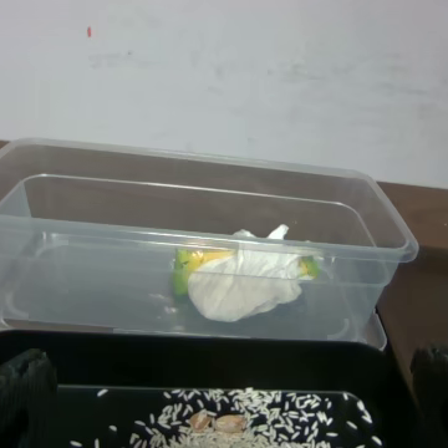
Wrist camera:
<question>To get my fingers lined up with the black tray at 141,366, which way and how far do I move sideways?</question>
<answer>Something like 6.0 centimetres left.</answer>
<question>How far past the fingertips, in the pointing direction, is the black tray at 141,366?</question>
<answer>That'd be 13.1 centimetres.</answer>
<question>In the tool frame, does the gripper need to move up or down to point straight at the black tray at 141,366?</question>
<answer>Move down.</answer>
